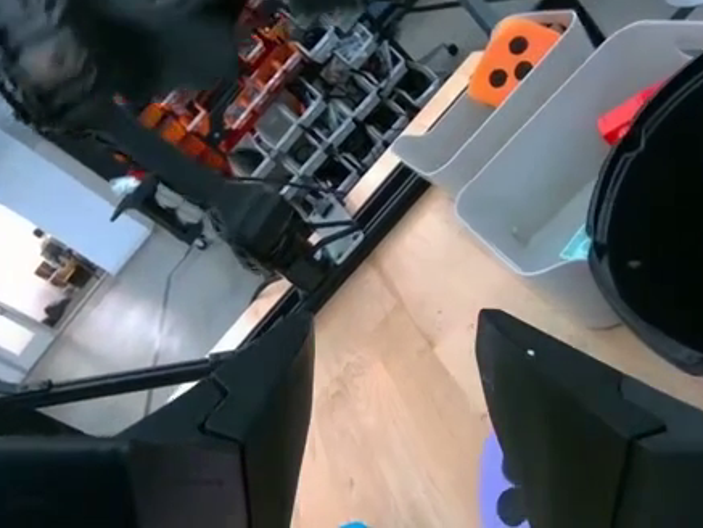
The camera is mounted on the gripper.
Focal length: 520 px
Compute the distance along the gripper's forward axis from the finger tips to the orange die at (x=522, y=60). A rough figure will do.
40 centimeters
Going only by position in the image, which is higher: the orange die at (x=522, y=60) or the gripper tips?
the orange die at (x=522, y=60)
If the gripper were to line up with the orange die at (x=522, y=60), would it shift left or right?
right
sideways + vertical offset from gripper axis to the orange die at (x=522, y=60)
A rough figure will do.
15 centimeters right, then 5 centimeters up
